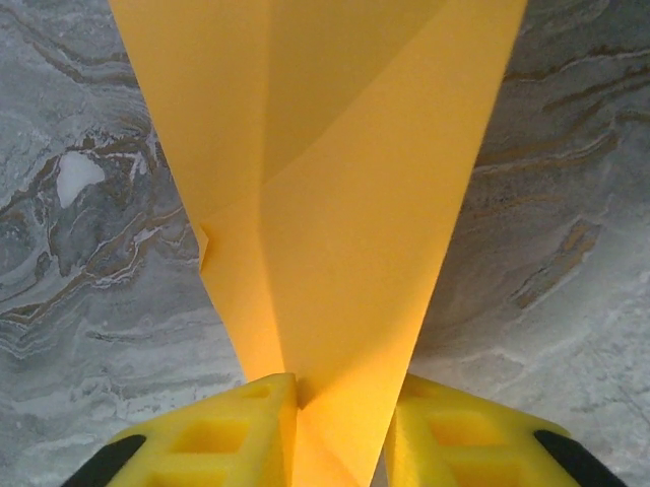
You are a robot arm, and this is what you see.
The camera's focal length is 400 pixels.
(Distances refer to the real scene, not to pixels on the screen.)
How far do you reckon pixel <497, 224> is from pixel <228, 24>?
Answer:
90 mm.
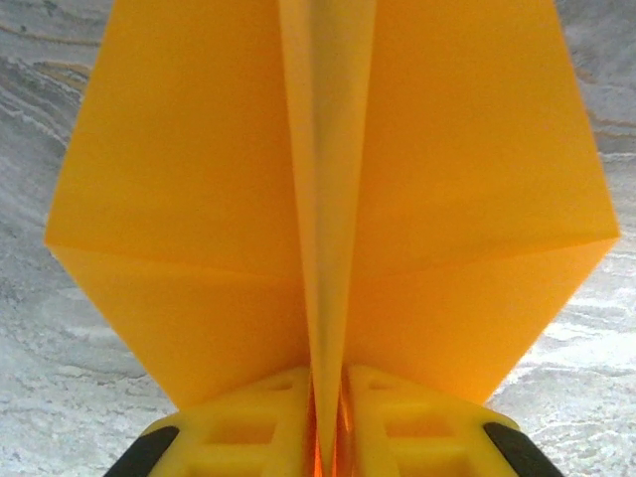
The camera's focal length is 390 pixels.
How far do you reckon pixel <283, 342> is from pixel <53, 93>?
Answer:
69 mm.
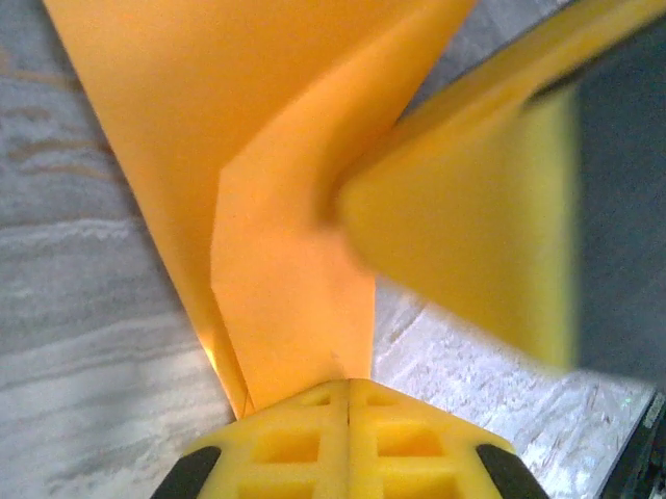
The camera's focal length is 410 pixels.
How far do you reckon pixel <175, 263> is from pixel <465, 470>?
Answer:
53 mm.
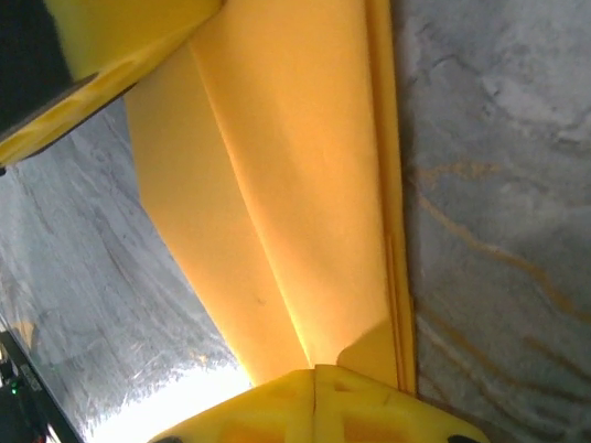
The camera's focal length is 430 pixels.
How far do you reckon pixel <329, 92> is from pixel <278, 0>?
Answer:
20 mm.
